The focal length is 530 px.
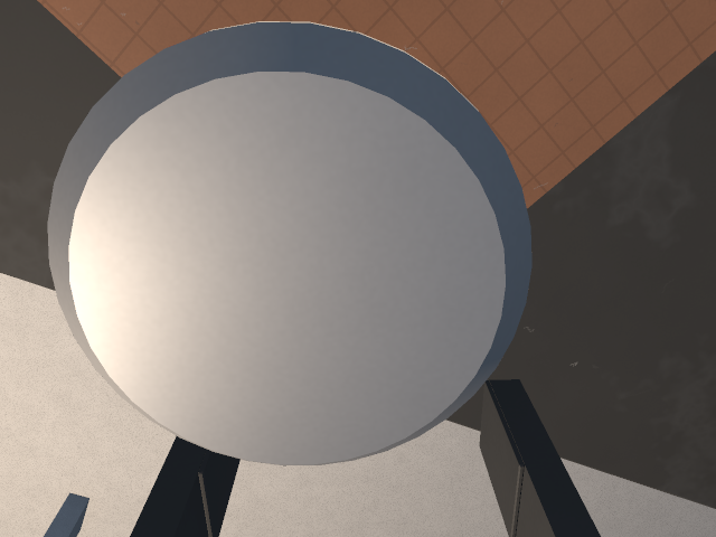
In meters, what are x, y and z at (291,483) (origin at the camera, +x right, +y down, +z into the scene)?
(-0.175, 0.565, 1.392)

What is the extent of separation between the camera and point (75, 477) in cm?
136.7

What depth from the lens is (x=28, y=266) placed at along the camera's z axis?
0.20 m

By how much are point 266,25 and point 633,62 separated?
165 mm

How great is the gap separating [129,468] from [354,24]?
1452mm

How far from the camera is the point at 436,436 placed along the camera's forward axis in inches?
52.74

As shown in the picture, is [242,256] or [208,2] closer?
[242,256]

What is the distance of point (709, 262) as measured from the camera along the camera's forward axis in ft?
0.67

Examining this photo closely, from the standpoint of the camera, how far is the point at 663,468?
246mm

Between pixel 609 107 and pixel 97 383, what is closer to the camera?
pixel 609 107

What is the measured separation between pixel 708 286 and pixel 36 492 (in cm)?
163.6

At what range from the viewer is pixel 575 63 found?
0.17m

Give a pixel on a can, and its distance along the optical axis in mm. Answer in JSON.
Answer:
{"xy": [290, 243], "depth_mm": 53}

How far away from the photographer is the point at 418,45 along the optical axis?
0.557ft

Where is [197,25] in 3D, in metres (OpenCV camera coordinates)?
(-0.050, -0.076, 0.166)

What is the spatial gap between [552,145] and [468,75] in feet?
0.13

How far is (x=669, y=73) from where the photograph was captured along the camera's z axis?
0.573 ft

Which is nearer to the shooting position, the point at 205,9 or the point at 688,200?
the point at 205,9
